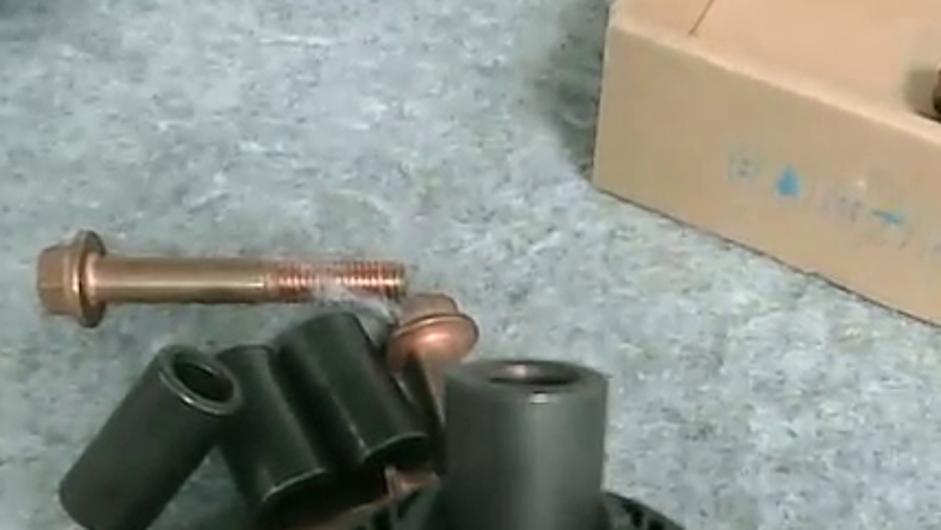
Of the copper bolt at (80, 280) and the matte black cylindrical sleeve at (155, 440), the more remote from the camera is the copper bolt.
